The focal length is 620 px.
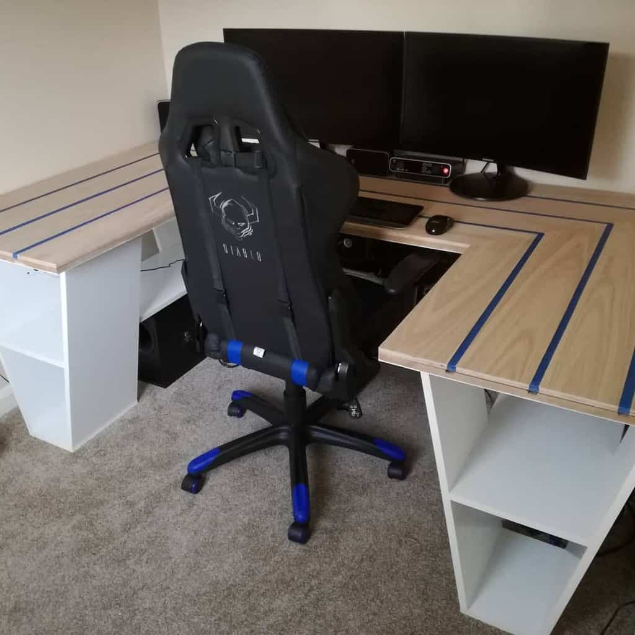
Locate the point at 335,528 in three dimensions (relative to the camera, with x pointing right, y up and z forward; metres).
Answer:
(0.05, -0.58, 1.71)

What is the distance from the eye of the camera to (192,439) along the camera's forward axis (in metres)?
2.03

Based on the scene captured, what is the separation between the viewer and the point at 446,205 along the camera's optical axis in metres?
1.84

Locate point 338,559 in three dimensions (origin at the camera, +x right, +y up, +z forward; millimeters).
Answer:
(56, -632, 1624)

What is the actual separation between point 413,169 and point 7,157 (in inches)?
51.4

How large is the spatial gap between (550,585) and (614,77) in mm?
1385

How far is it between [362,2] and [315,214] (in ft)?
3.75

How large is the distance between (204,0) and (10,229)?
3.89 feet

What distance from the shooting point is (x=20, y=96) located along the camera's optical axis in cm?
197

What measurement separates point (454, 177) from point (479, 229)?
1.33 feet

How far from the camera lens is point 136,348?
208cm

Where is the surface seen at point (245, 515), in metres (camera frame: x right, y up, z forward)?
(-0.21, -0.56, 1.76)

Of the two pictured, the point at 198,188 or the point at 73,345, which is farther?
the point at 73,345

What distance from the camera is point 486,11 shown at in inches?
73.0

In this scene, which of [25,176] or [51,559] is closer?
[51,559]

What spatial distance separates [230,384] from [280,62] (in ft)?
3.71

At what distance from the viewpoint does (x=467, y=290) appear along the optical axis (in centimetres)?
136

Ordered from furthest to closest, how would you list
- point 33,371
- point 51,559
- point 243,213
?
1. point 33,371
2. point 51,559
3. point 243,213

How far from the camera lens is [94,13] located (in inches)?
85.6

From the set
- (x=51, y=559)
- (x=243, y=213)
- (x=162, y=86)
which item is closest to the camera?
(x=243, y=213)

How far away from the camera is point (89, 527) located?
5.72 ft

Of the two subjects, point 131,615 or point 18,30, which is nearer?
point 131,615

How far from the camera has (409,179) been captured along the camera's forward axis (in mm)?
2059
